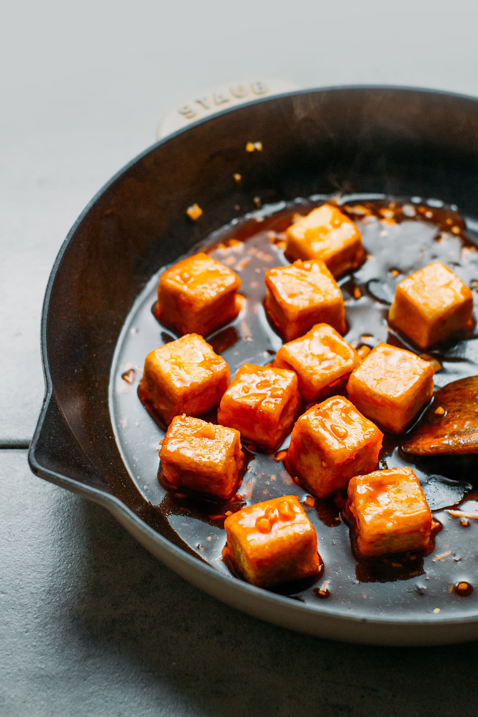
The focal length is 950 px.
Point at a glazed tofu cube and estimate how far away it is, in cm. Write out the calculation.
Location: (332, 446)
Edges: (300, 480), (362, 415)
Apparent span = √((362 − 300)² + (480 − 415)²) = 90 px
True span ≈ 3.4 cm
Depth = focal length × true span / apparent span = 950 × 3.4 / 90 = 35.9 cm
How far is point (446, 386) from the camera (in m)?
0.400
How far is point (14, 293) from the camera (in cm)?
44.9
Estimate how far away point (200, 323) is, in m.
0.410
